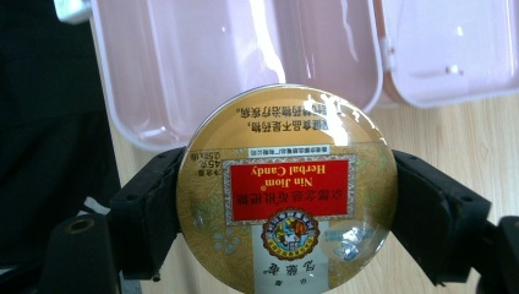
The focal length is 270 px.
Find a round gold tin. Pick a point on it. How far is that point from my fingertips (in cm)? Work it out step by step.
Where the fingertips would meet: at (279, 167), depth: about 11.2 cm
Round gold tin: at (287, 184), depth: about 7.2 cm
Ahead = object depth - fingertip depth = 7.2 - 11.2 = -4.0 cm
Right of the fingertips: about -0.1 cm
Down from the fingertips: about 0.2 cm
Distance = sqrt(ahead^2 + right^2 + down^2) = sqrt((-4.0)^2 + (-0.1)^2 + 0.2^2) = 4.0 cm
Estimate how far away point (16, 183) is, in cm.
25.4
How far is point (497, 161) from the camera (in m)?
0.323
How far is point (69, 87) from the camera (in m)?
0.257
